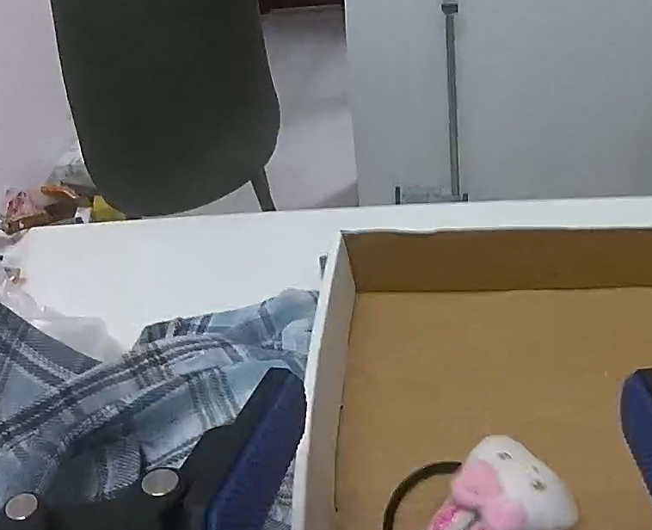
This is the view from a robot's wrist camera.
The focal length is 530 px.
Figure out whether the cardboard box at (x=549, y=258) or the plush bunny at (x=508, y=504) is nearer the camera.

The plush bunny is the nearer one.

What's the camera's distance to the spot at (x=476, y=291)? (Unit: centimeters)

25.6 cm or so.

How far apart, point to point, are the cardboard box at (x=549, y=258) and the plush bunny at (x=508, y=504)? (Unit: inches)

I get 5.1 in.

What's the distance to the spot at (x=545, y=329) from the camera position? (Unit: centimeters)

Around 23.4 cm.

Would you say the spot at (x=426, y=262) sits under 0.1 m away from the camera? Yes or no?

No.

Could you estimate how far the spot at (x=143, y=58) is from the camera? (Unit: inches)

About 32.1 in.

